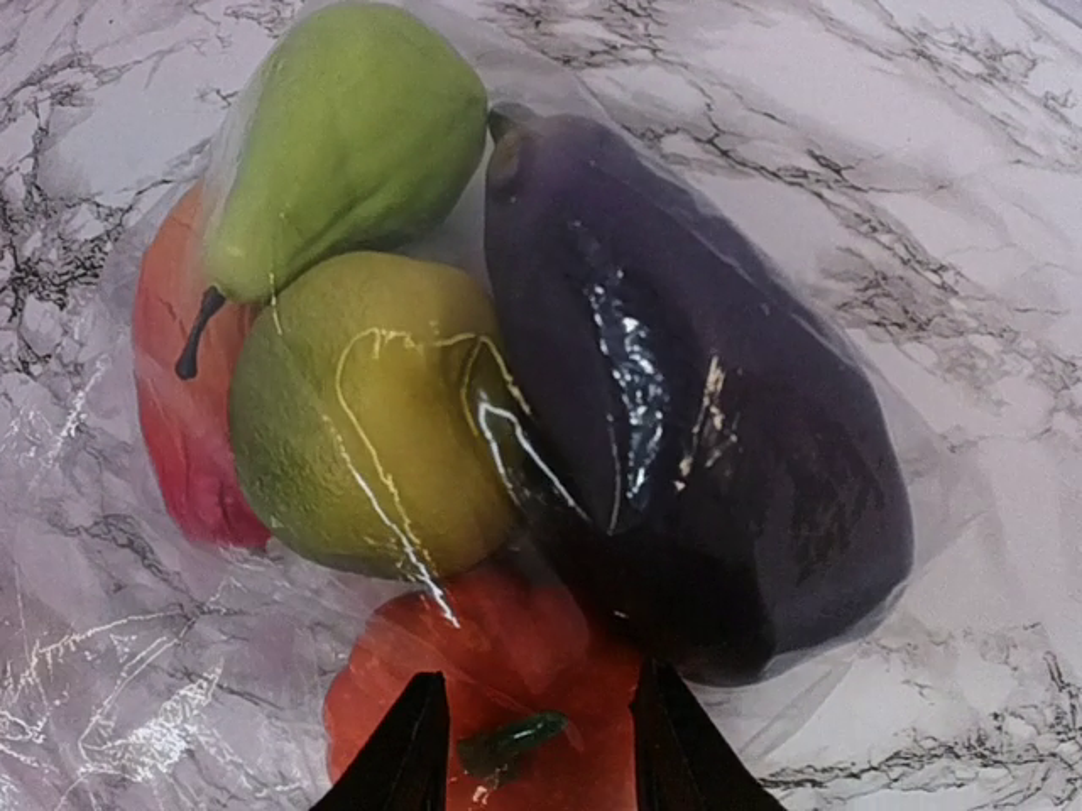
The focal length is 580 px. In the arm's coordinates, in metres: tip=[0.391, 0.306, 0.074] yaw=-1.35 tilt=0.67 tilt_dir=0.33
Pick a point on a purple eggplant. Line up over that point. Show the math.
Purple eggplant: at (710, 440)
Going straight down, the gripper lands at: (543, 681)
Gap right in the picture ≈ 0.027 m
Gap up in the picture ≈ 0.043 m
Picture right, in the arm's axes = (cos(yaw), sin(yaw)) = (cos(-1.35), sin(-1.35)) = (0.219, -0.976)
Picture up, in the arm's axes = (-sin(yaw), cos(yaw)) = (0.976, 0.219)
Move = gap right · picture right + gap up · picture up = 0.027 · (0.219, -0.976) + 0.043 · (0.976, 0.219) = (0.048, -0.017) m
Target = tip + move = (0.391, 0.306) + (0.048, -0.017) = (0.439, 0.289) m
Length of the move = √(0.048² + (-0.017)²) = 0.051 m
Lined up before the move (within 0.02 m)? 0.051 ≥ 0.02, so no
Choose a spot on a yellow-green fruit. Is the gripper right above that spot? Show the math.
Yellow-green fruit: at (364, 414)
Going straight down, the gripper lands at: (543, 681)
Gap right in the picture ≈ -0.028 m
Gap up in the picture ≈ 0.048 m
Picture right, in the arm's axes = (cos(yaw), sin(yaw)) = (cos(-1.35), sin(-1.35)) = (0.219, -0.976)
Picture up, in the arm's axes = (-sin(yaw), cos(yaw)) = (0.976, 0.219)
Move = gap right · picture right + gap up · picture up = -0.028 · (0.219, -0.976) + 0.048 · (0.976, 0.219) = (0.041, 0.038) m
Target = tip + move = (0.391, 0.306) + (0.041, 0.038) = (0.432, 0.344) m
Length of the move = √(0.041² + 0.038²) = 0.056 m
Lined up (within 0.02 m)? 0.056 ≥ 0.02, so no
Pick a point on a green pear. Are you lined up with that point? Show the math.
Green pear: at (347, 144)
Going straight down, the gripper lands at: (543, 681)
Gap right in the picture ≈ -0.038 m
Gap up in the picture ≈ 0.104 m
Picture right, in the arm's axes = (cos(yaw), sin(yaw)) = (cos(-1.35), sin(-1.35)) = (0.219, -0.976)
Picture up, in the arm's axes = (-sin(yaw), cos(yaw)) = (0.976, 0.219)
Move = gap right · picture right + gap up · picture up = -0.038 · (0.219, -0.976) + 0.104 · (0.976, 0.219) = (0.093, 0.060) m
Target = tip + move = (0.391, 0.306) + (0.093, 0.060) = (0.484, 0.366) m
Length of the move = √(0.093² + 0.060²) = 0.111 m
Lined up (within 0.02 m)? 0.111 ≥ 0.02, so no
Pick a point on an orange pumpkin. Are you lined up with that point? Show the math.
Orange pumpkin: at (491, 659)
Going straight down, the gripper lands at: (543, 681)
Gap right in the picture ≈ -0.011 m
Gap up in the picture ≈ 0.003 m
Picture right, in the arm's axes = (cos(yaw), sin(yaw)) = (cos(-1.35), sin(-1.35)) = (0.219, -0.976)
Picture up, in the arm's axes = (-sin(yaw), cos(yaw)) = (0.976, 0.219)
Move = gap right · picture right + gap up · picture up = -0.011 · (0.219, -0.976) + 0.003 · (0.976, 0.219) = (0.001, 0.011) m
Target = tip + move = (0.391, 0.306) + (0.001, 0.011) = (0.392, 0.317) m
Length of the move = √(0.001² + 0.011²) = 0.011 m
Lined up (within 0.02 m)? 0.011 < 0.02, so yes
